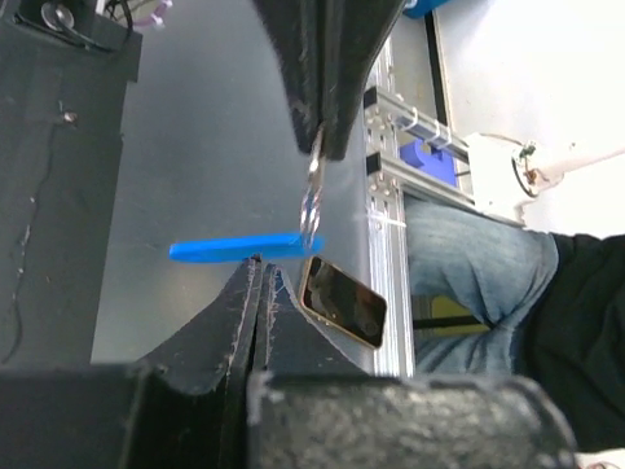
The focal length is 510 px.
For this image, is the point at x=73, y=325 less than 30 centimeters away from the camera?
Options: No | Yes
No
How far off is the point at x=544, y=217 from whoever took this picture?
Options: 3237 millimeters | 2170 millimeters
2170 millimeters
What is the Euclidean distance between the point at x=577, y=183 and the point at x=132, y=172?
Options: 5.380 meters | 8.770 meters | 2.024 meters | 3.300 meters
2.024 meters
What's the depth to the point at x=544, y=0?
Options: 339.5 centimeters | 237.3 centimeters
237.3 centimeters
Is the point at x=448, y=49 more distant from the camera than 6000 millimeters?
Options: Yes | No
No
